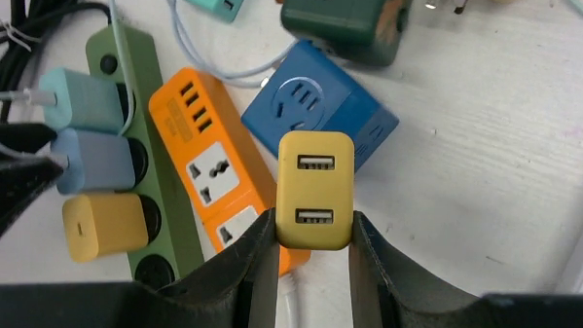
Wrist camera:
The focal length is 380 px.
Question: Splitting the image with a vertical line between the yellow USB-C charger at pixel (x=315, y=159) and the orange power strip at pixel (x=223, y=170), is the orange power strip at pixel (x=223, y=170) in the right or left part?
Answer: left

Question: If you removed whichever of the yellow USB-C charger at pixel (x=315, y=159) or the orange power strip at pixel (x=223, y=170) is further left in the image, which would remain?
Answer: the yellow USB-C charger

Question: With only the camera's flash lighting them and equally reflective surfaces, which should I tell someone will look brighter, the orange power strip at pixel (x=223, y=170) or the yellow USB-C charger at pixel (x=315, y=159)?
Answer: the yellow USB-C charger

